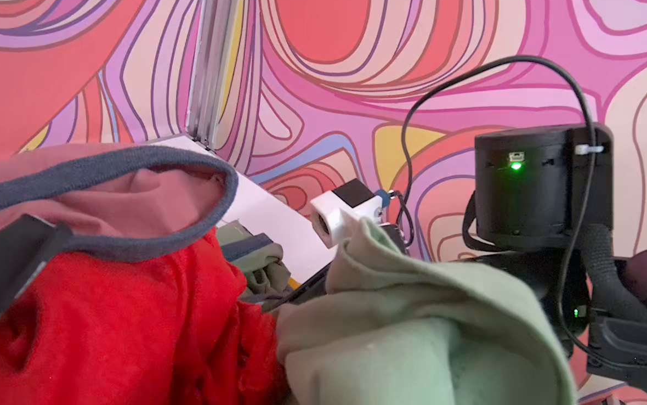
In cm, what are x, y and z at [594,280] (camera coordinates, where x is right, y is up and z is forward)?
(13.7, -3.7, 18.1)

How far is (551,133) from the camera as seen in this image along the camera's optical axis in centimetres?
18.8

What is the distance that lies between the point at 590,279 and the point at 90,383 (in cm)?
22.1

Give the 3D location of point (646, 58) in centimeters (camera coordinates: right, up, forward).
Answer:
(32.2, 13.2, 37.3)

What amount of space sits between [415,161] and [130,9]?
0.412 metres

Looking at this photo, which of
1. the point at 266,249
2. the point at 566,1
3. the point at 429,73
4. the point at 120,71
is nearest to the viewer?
the point at 266,249

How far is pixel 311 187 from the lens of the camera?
2.008ft

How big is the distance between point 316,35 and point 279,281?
356mm

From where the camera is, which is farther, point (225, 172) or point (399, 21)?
point (399, 21)

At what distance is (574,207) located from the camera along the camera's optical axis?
18.8 centimetres

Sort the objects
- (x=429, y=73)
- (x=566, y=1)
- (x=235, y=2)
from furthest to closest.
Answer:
1. (x=235, y=2)
2. (x=429, y=73)
3. (x=566, y=1)

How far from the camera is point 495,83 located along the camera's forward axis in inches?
17.37

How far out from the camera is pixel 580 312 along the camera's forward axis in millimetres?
195

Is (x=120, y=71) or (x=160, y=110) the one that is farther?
(x=160, y=110)

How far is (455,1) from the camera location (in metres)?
0.440

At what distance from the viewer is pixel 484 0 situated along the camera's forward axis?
42.6cm

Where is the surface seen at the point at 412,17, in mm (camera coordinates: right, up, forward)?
(109, 209, 467)

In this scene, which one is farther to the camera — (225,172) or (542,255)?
(542,255)

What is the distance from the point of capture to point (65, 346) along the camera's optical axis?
0.307 feet

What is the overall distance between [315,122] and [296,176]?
9.3 centimetres

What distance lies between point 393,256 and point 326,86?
493 millimetres

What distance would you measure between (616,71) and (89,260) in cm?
48.5

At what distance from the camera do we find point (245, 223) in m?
0.493
